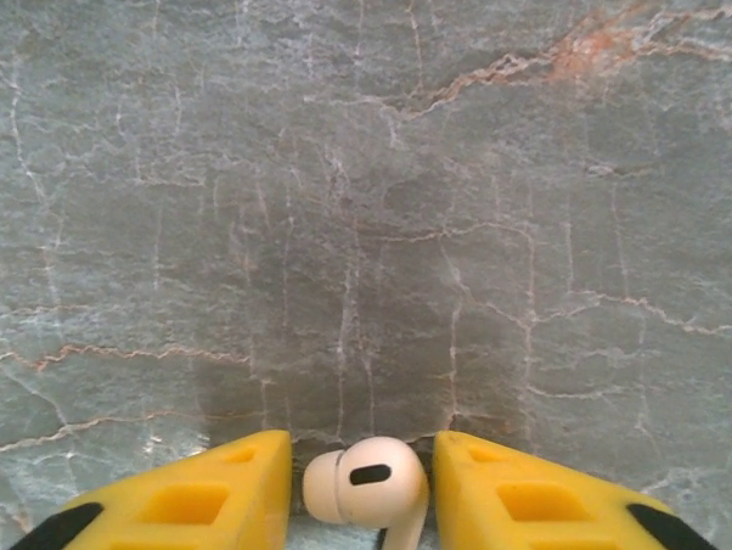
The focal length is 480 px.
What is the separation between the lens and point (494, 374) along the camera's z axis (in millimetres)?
93

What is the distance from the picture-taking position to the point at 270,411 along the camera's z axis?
3.68 inches

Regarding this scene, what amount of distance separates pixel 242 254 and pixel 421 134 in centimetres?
4.0

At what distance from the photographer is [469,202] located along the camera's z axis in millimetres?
89

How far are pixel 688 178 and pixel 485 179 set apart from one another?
0.125 ft

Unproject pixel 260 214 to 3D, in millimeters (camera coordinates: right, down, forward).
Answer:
(-20, -11, 89)

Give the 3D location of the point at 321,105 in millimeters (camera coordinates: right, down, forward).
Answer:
(-8, -31, 87)

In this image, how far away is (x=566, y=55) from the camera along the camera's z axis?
8.6cm

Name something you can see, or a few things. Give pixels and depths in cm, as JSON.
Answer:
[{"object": "white earbud", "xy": [367, 478], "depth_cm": 8.3}]

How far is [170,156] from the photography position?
0.289 feet

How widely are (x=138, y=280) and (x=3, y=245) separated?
0.027m

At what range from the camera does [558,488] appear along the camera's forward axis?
0.069m

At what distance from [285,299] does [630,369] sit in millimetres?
68

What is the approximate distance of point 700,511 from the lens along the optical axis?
9.6 cm

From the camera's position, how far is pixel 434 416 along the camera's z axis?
3.68 inches
